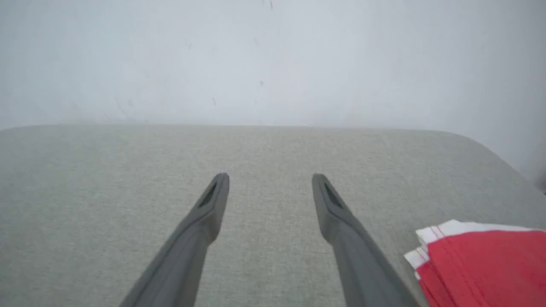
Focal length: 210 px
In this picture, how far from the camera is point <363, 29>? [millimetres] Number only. 413
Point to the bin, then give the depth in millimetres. not in frame
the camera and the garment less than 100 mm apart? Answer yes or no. no
